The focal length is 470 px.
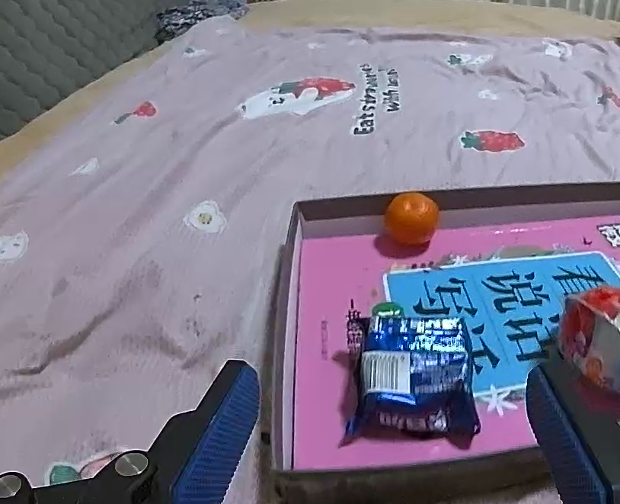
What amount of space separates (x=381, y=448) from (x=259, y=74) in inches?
24.36

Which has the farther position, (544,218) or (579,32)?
(579,32)

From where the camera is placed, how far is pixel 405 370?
21.0 cm

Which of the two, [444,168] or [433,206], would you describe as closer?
[433,206]

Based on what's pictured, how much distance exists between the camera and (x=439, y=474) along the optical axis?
0.168 metres

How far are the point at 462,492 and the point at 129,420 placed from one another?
6.94 inches

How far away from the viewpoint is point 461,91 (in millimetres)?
598

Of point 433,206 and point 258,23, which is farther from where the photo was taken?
point 258,23

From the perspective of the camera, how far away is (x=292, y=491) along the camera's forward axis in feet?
0.587

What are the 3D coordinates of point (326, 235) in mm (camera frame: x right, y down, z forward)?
(12, -13, 360)

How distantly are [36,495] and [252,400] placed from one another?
60 millimetres

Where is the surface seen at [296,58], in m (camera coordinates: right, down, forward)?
(-0.032, -0.331, 0.766)

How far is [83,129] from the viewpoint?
59.0 centimetres

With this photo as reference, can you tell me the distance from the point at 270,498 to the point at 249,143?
15.01 inches

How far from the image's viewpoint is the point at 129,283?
321 millimetres

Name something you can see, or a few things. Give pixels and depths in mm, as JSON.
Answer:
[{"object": "blue snack packet", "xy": [413, 386], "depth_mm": 205}, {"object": "wrapped egg toy", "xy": [615, 348], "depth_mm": 182}, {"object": "lilac strawberry-print sheet", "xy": [177, 195], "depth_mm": 412}, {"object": "shallow cardboard tray", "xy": [283, 332], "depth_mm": 253}]

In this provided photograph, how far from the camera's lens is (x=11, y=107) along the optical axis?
675 millimetres

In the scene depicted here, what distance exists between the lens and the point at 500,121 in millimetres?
519
